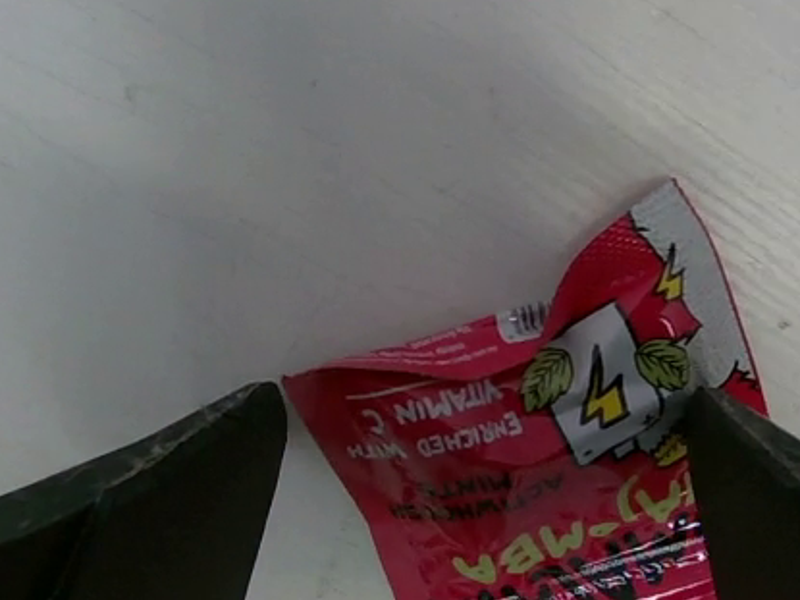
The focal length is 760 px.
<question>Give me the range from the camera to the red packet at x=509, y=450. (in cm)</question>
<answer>~14.2 cm</answer>
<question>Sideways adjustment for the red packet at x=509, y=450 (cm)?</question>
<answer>right by 0.5 cm</answer>
